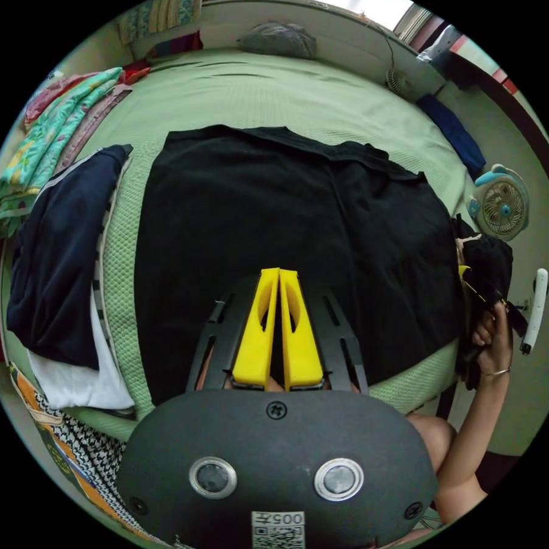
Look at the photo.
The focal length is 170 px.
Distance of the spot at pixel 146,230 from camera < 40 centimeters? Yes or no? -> yes
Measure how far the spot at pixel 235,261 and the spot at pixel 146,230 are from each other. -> 10.7 centimeters
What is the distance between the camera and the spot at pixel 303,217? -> 19.7 centimeters
